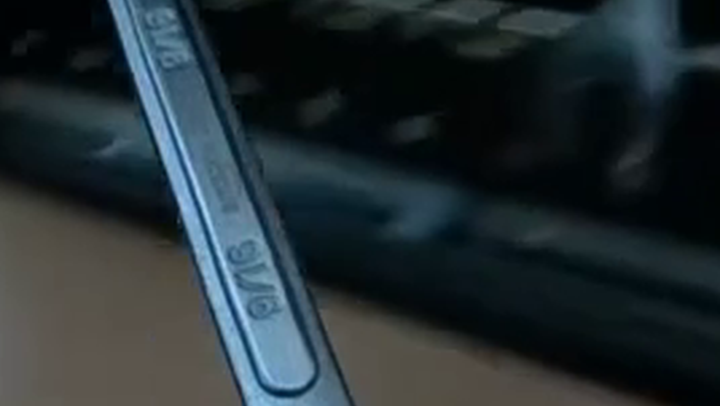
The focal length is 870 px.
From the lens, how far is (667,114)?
0.761 ft

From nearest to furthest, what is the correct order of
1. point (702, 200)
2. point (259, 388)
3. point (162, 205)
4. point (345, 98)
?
point (259, 388) < point (702, 200) < point (345, 98) < point (162, 205)

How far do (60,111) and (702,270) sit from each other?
0.781 feet

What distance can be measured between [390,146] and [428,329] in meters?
0.06

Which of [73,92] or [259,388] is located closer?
[259,388]

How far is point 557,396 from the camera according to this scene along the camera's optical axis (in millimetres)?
248

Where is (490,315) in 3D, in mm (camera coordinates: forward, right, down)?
(268, 39, 35)

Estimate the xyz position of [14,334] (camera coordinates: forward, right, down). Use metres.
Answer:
(0.278, -0.115, 0.044)

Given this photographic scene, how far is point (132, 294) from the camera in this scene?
0.962 ft

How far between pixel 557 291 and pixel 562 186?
3.2 cm

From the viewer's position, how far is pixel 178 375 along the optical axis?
0.855 feet

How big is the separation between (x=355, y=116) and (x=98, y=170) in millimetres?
115

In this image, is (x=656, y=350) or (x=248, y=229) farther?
(x=656, y=350)

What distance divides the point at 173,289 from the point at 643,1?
0.17m

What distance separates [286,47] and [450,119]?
2.24 inches

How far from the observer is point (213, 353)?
0.27 metres

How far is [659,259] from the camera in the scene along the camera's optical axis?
0.831 ft

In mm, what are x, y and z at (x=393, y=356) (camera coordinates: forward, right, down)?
(264, 10, 47)

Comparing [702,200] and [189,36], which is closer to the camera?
[189,36]

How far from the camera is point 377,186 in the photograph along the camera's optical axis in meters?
0.29

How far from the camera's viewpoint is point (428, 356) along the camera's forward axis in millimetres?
264

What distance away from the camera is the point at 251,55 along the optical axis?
0.28 m

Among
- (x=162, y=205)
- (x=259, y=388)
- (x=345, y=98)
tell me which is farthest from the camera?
(x=162, y=205)
